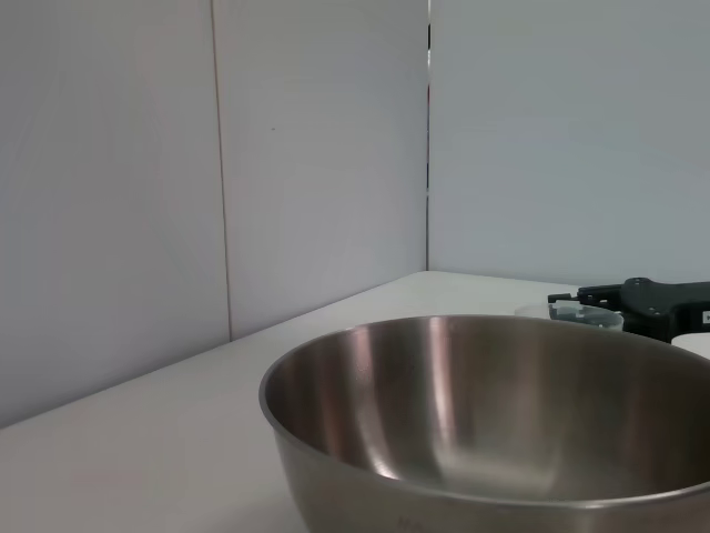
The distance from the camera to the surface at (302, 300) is 76.1cm.
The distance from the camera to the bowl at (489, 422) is 40.9cm.
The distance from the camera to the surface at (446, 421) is 41.1cm.
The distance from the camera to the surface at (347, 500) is 23.6cm.
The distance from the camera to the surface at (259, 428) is 47.8cm.
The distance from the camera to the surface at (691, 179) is 77.3cm.
